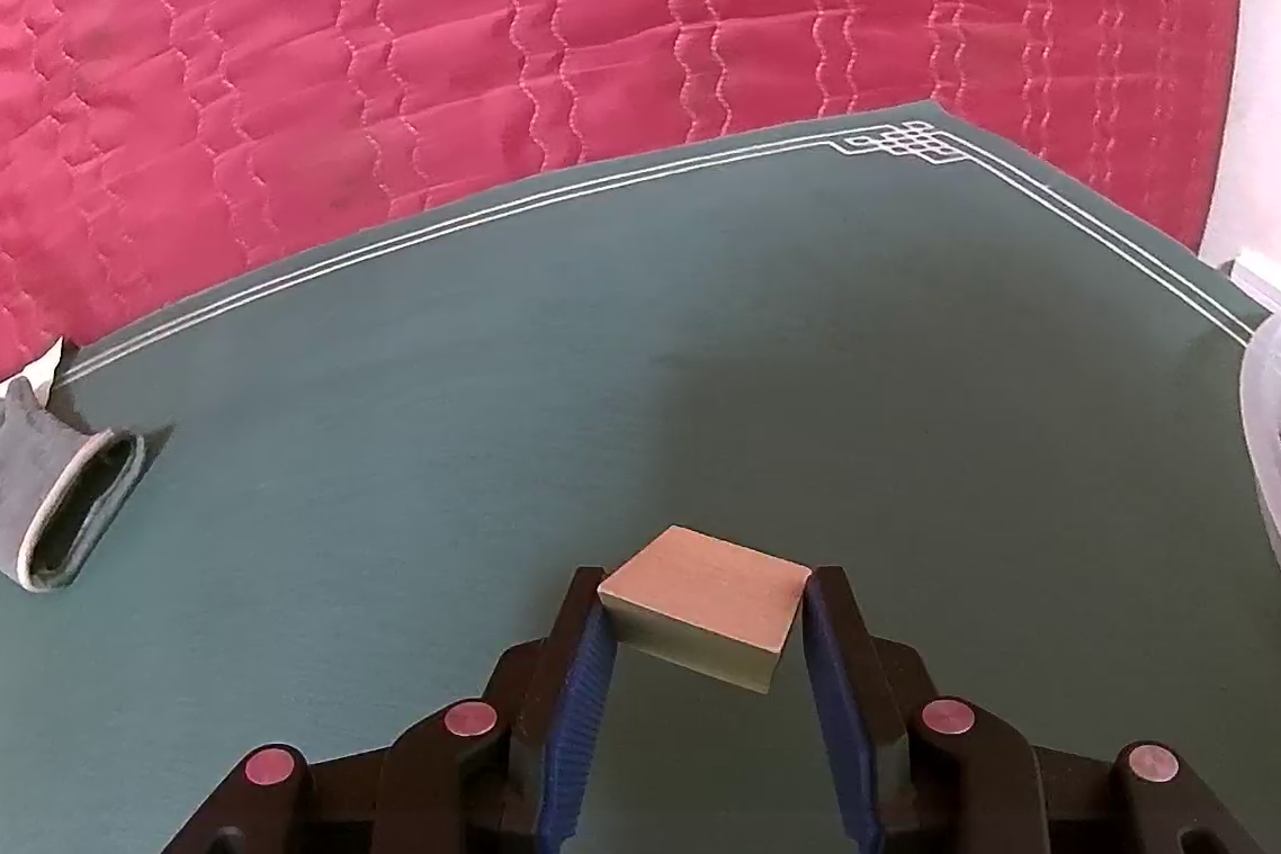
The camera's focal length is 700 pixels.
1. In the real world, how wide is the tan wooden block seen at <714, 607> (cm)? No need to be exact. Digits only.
3
